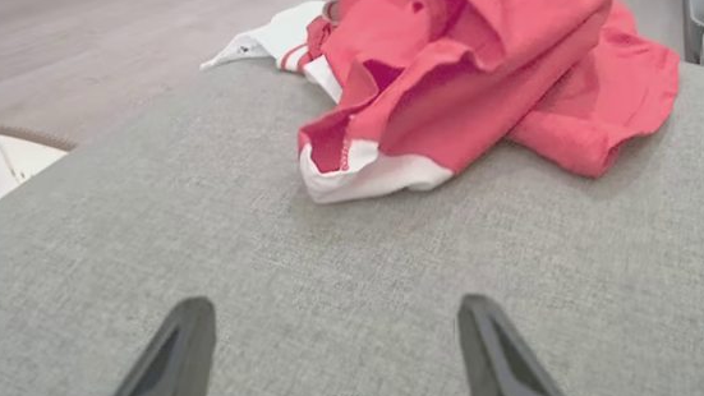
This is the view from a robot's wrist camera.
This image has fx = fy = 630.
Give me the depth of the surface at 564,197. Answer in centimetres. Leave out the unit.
25.8
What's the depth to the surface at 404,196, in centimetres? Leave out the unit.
25.3
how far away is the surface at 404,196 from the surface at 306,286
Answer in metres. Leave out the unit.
0.065
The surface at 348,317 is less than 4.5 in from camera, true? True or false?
False.
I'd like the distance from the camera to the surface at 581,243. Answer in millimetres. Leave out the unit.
235
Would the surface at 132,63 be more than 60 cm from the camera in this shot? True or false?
True.
